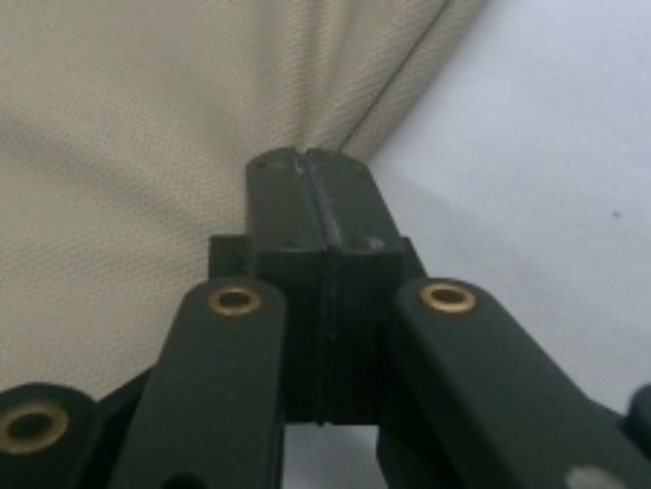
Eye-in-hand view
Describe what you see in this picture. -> A dark robot gripper with its jaws together is at the edge of a creased beige cloth lying on a plain, pale surface.
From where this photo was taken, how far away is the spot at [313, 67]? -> ~11.2cm.
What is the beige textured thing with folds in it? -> A piece of fabric
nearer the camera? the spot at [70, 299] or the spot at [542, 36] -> The spot at [70, 299].
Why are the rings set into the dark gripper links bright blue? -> The rings on the gripper links are not blue; they are a brassy gold colour.
